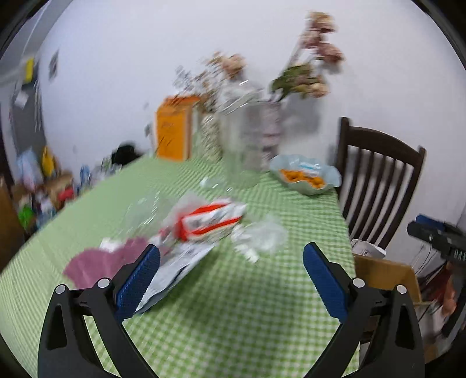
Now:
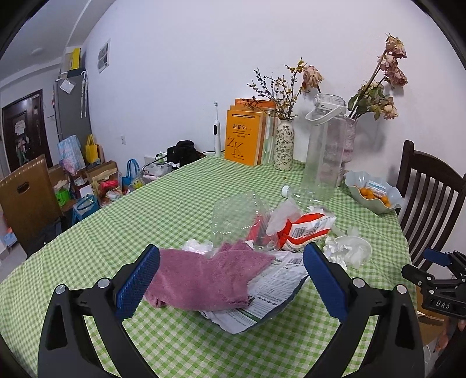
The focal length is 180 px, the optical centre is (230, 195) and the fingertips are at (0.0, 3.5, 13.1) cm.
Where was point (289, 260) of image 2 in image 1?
[186, 251]
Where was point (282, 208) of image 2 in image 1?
[179, 202]
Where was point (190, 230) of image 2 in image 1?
[121, 231]
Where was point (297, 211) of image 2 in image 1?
[191, 203]
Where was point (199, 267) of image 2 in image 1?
[104, 262]
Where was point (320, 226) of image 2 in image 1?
[225, 216]
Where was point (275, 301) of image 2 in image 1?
[158, 289]
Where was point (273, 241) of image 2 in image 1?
[173, 234]
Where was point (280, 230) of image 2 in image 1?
[175, 223]
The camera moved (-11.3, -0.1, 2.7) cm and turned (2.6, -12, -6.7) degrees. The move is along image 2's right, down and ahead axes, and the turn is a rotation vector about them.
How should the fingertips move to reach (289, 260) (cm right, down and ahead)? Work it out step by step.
In image 1: (186, 251)
Lens distortion: too large to triangulate
Depth ~ 24.0 cm
Right of the camera ~ 8.6 cm
Down from the camera ~ 9.5 cm
From the fingertips = (right, down, depth) - fingertips = (8.6, 9.5, 24.0) - (0.0, 3.5, 13.1) = (8.6, 6.0, 10.9) cm
Between the fingers? no
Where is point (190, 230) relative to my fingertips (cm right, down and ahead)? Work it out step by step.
In image 1: (121, 231)
Lens distortion: too large to triangulate
Depth ~ 36.7 cm
Right of the camera ~ -8.4 cm
Down from the camera ~ 7.5 cm
From the fingertips = (right, down, depth) - fingertips = (-8.4, 7.5, 36.7) - (0.0, 3.5, 13.1) = (-8.4, 4.0, 23.6) cm
Between the fingers? no
